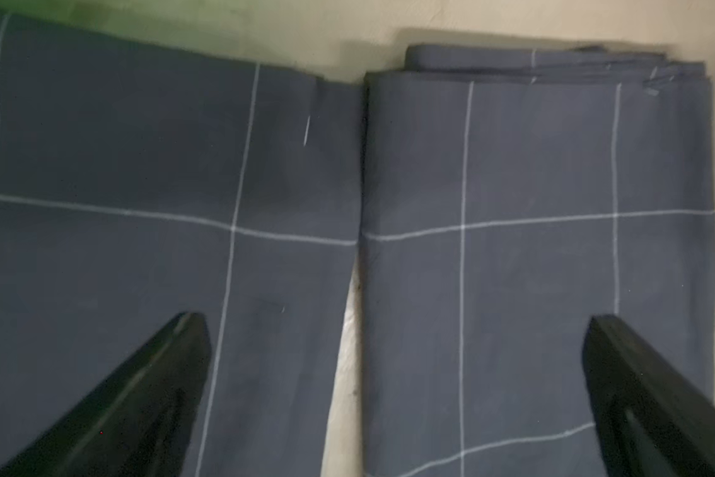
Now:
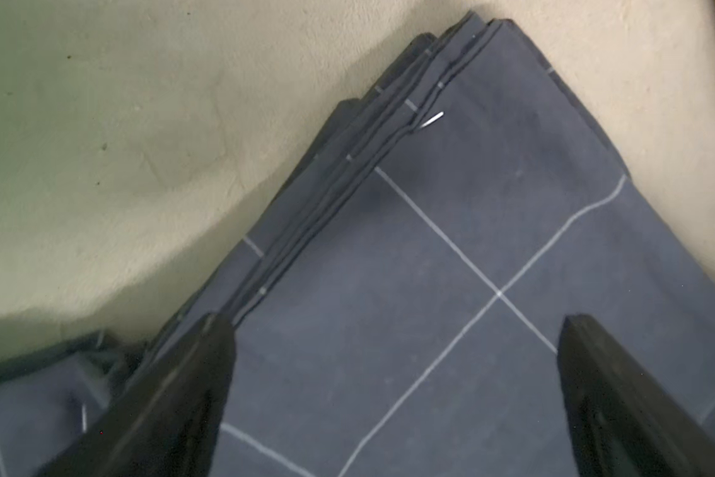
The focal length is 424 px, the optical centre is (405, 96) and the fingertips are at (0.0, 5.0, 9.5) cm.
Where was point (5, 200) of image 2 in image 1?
out of view
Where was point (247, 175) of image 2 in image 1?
[448, 11]
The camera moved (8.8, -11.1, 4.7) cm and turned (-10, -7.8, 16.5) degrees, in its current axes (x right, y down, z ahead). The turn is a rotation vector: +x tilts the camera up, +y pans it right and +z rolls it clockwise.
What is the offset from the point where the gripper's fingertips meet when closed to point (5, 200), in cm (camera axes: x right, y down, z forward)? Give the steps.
In image 1: out of view, so can't triangulate
Depth by eye ≈ 14.2 cm
Right of the camera ≈ -13.4 cm
Down from the camera ≈ 3.3 cm
Offset = (right, down, depth) − fingertips = (-13.4, 3.3, 14.2) − (0.0, 5.0, 9.5) = (-13.4, -1.7, 4.7) cm
Is that point where the fingertips would close? no
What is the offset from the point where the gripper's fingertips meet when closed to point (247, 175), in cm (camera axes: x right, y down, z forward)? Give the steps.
In image 1: (448, 11)
Lens distortion: small
With the camera's turn undone = (448, 11) rotated by (10, 7.8, -16.5) degrees = (472, -90)
Shift in y = -90 − 175 = -265 px
Pixels from centre = -90 − 96 = -186 px
Depth = (focal length × move down − pixels from centre × move ahead) / shift = (424 × (-11.1) − (-186) × 4.7) / (-265) = (-4706.4 − (-874.2)) / (-265) = -3832.2 / (-265) = 14.5 cm
Right of the camera ≈ -5.4 cm
Down from the camera ≈ 2.5 cm
Offset = (right, down, depth) − fingertips = (-5.4, 2.5, 14.5) − (0.0, 5.0, 9.5) = (-5.4, -2.5, 5.0) cm
Is that point where the fingertips would close? no
